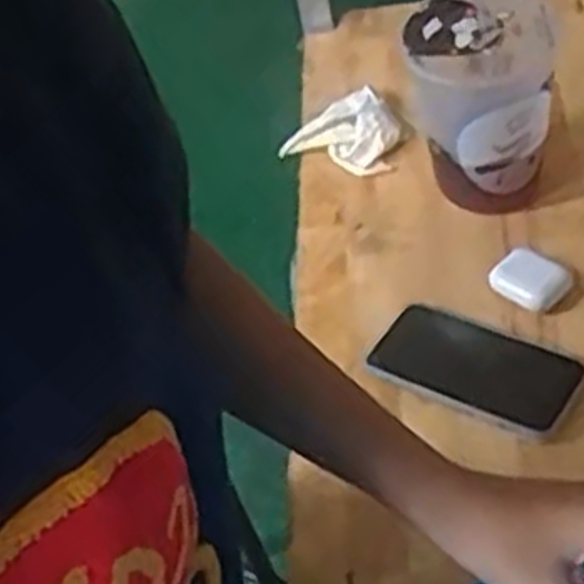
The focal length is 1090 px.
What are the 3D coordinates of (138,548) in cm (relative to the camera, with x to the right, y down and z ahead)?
(-4.5, 7.5, 32.0)

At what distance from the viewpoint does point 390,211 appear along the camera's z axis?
0.881m

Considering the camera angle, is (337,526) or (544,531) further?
(337,526)

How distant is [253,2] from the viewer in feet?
3.655

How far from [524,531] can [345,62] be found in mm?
648

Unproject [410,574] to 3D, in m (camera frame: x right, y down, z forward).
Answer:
(0.072, 0.171, 0.651)

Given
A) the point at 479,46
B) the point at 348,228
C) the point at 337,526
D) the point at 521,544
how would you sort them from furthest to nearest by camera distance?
the point at 348,228 → the point at 479,46 → the point at 337,526 → the point at 521,544

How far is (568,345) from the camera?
0.747 meters

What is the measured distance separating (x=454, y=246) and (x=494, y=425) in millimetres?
174

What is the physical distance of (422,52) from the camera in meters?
0.800

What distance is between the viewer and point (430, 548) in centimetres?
66.6

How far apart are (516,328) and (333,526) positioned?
203mm

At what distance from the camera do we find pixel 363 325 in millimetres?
822

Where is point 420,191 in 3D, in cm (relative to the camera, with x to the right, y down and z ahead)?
(10.5, -8.1, 89.1)

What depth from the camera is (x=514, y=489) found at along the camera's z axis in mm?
527

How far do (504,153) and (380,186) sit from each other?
0.133 metres

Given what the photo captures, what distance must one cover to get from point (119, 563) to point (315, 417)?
21.9 cm

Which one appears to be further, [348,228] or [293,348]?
[348,228]

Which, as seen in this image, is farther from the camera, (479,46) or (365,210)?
(365,210)

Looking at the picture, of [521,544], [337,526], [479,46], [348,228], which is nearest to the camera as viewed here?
[521,544]

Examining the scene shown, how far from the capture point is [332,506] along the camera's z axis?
688 mm

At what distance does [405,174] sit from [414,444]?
0.425 metres

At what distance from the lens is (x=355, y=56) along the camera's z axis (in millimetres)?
1066
